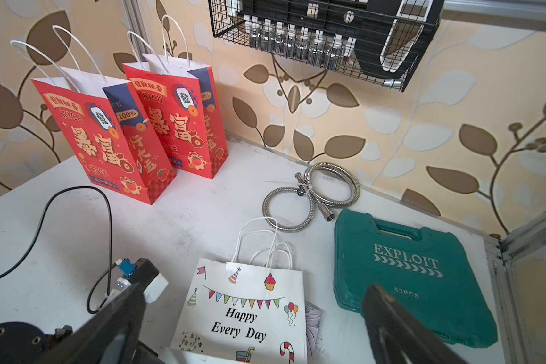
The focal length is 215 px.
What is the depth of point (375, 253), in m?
0.417
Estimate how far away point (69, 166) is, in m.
0.663
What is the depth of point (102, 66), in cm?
71.8
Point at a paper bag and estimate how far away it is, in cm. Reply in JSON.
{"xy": [240, 308], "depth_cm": 38.0}
